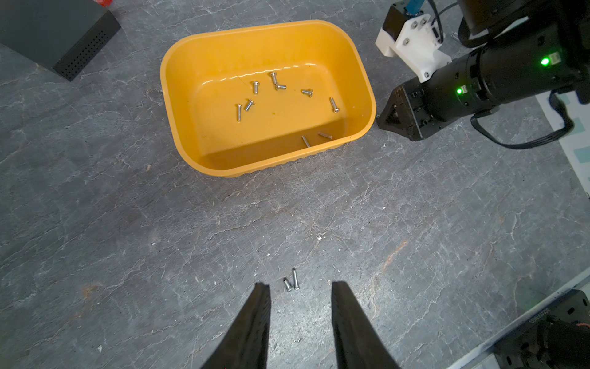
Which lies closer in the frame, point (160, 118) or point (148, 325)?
point (148, 325)

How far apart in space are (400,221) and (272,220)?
0.195m

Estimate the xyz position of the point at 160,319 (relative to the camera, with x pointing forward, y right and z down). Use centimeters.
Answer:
(23.6, -15.6, 15.0)

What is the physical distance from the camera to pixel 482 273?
32.2cm

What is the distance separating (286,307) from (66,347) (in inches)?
9.21

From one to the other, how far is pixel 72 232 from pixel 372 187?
15.22 inches

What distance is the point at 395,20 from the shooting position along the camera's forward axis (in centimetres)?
24.4

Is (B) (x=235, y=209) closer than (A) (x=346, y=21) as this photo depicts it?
Yes

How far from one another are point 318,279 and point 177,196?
0.211m

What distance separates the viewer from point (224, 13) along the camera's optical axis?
329 millimetres

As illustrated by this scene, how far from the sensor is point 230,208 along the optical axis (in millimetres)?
273

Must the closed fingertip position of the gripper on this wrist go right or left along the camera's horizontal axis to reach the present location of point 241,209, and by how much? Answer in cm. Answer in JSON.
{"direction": "left", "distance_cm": 7.3}

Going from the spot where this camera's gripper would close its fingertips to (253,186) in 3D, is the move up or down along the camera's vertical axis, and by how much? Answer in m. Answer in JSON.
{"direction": "up", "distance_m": 0.042}

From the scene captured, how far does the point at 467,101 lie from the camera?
205 mm

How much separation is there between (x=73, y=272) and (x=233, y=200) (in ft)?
0.609

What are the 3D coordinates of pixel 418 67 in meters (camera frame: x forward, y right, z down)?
(0.238, 0.140, -0.121)

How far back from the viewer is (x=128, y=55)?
28.8 cm

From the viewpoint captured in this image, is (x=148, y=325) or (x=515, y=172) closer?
(x=148, y=325)

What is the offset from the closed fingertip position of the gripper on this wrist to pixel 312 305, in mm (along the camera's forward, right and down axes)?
(172, 20, 103)

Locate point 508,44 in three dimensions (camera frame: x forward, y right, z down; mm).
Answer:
(168, 173, -104)

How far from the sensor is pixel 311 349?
25.7 centimetres

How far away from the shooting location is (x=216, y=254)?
0.259 m

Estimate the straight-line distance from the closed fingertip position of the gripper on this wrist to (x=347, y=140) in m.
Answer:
0.189

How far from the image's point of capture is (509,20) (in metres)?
0.155

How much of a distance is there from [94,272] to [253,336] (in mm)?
276

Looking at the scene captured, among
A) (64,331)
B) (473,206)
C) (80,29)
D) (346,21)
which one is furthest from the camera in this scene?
(346,21)

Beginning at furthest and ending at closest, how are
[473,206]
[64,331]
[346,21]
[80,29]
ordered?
[346,21] → [473,206] → [80,29] → [64,331]
